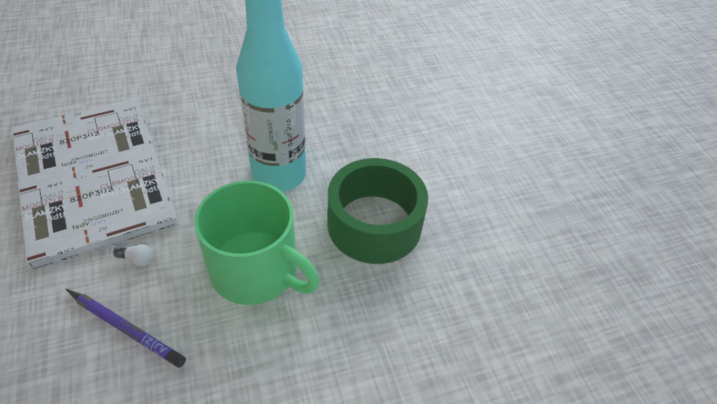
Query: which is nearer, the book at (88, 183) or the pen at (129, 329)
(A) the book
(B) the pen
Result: (B) the pen
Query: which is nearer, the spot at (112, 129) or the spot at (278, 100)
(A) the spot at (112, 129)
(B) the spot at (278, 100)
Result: (B) the spot at (278, 100)
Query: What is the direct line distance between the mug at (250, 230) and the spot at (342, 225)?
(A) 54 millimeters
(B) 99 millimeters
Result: (B) 99 millimeters
